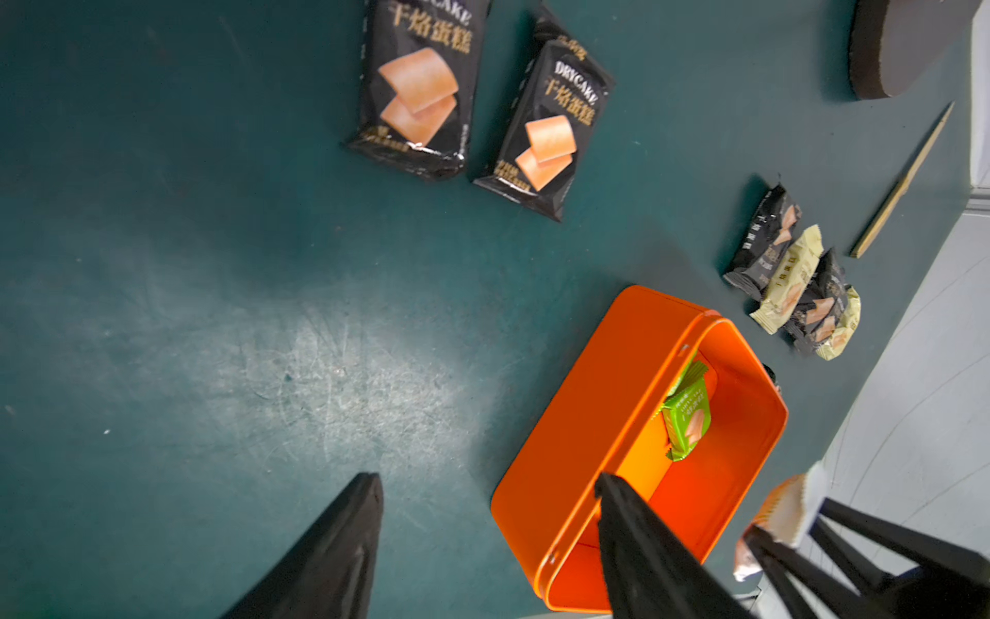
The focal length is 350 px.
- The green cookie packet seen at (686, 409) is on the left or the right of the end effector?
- Right
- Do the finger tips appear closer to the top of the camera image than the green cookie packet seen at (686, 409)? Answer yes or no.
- No
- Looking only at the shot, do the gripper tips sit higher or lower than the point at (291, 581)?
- Higher
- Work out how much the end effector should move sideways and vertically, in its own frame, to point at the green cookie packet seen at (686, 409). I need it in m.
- Right 0.156 m / down 0.108 m
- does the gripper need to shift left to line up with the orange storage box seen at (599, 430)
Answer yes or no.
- No
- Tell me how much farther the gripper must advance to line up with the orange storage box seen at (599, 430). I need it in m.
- 0.079 m
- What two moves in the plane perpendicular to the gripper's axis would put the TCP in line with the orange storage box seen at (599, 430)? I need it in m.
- Right 0.061 m / down 0.059 m
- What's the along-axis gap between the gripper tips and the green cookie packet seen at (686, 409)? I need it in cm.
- 14.7 cm
